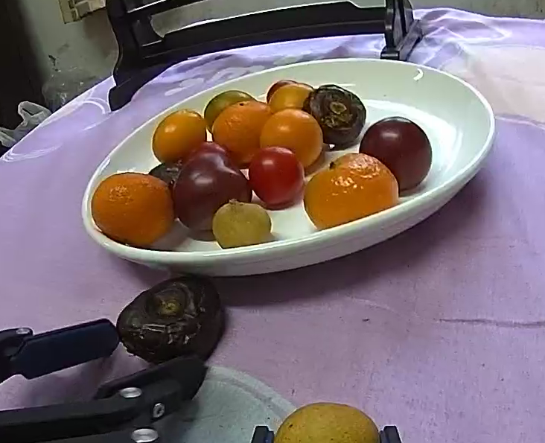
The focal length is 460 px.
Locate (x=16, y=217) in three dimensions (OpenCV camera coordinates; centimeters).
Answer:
(-22.8, -1.5, 36.5)

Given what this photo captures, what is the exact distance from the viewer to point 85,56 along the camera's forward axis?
1.428m

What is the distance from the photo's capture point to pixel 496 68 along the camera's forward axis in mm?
358

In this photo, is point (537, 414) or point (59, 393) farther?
point (59, 393)

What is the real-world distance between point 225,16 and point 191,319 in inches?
45.77

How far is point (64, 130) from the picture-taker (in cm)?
51.3

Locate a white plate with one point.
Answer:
(295, 259)

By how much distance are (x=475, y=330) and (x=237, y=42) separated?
1.491 ft

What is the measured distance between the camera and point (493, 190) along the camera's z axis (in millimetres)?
232

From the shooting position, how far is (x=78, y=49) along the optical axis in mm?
1421

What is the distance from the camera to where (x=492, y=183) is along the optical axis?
23.8 centimetres

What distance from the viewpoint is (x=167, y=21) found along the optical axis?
1240mm

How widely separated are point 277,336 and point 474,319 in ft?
0.270

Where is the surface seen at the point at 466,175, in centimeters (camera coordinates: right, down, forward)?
(8.4, -2.3, 19.1)

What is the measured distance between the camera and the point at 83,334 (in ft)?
0.627

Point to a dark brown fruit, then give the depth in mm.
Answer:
(173, 317), 185 mm

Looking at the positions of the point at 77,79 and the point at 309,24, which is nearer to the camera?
the point at 309,24

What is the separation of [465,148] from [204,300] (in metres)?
0.163

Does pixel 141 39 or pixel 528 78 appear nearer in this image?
pixel 528 78
